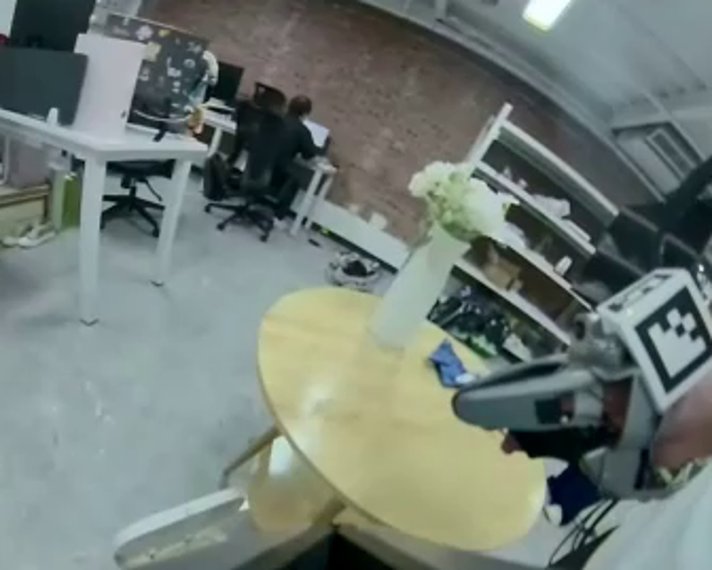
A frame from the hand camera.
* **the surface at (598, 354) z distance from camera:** 201 millimetres
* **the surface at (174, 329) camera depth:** 1355 millimetres
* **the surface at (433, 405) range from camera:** 515 millimetres
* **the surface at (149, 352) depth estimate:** 1160 millimetres
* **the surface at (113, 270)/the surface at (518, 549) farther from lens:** the surface at (113, 270)
